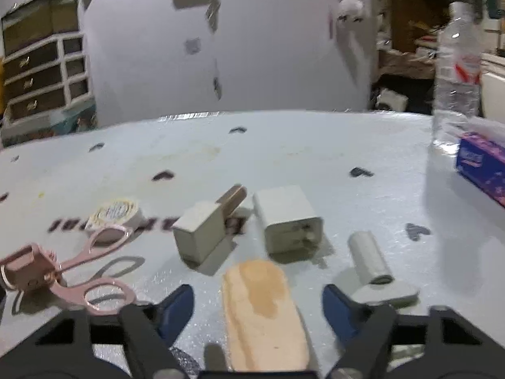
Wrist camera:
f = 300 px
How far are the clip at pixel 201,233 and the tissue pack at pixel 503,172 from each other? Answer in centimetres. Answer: 30.5 centimetres
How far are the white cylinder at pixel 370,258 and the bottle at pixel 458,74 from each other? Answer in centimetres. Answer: 31.8 centimetres
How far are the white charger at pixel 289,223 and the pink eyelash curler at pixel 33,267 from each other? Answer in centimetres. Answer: 19.5 centimetres
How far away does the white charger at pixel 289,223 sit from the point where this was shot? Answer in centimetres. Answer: 21.3 centimetres
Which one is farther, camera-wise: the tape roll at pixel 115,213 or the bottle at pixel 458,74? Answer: the bottle
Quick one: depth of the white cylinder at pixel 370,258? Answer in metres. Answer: 0.180 metres
